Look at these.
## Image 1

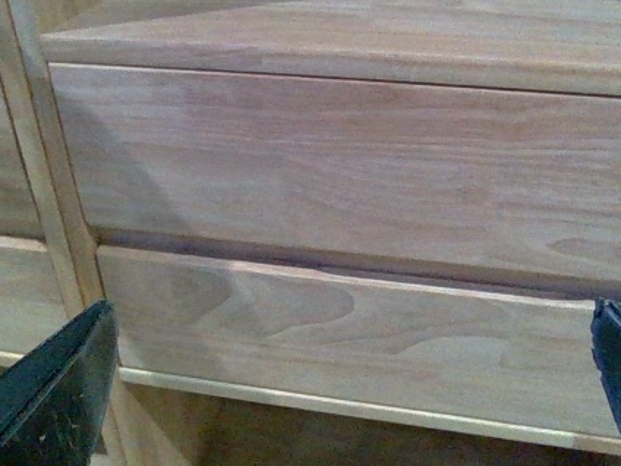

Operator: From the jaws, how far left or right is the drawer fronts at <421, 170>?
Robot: 6.6 cm to the right.
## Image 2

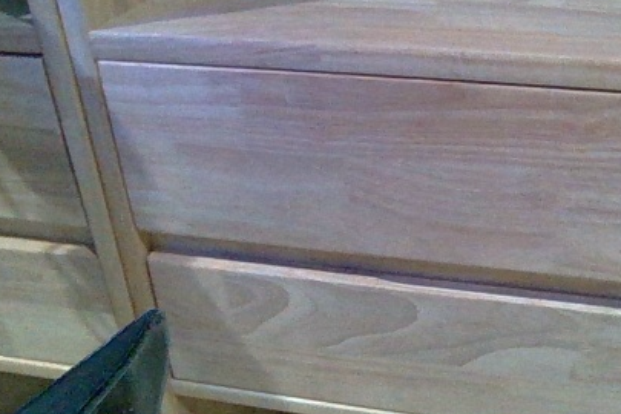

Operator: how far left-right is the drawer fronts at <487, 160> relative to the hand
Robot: 6.5 cm to the right.
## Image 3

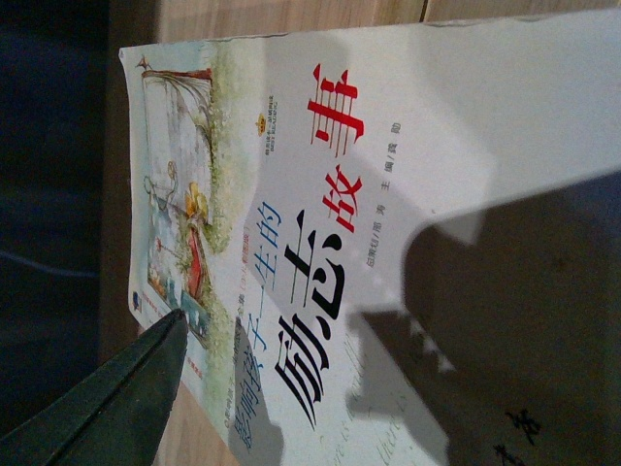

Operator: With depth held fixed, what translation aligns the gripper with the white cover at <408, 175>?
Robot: 1.1 cm to the right, 4.3 cm up.
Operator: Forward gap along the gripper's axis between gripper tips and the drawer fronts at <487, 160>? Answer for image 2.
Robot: 25.5 cm.
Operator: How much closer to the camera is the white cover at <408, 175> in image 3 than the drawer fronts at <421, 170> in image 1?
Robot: 30.1 cm.
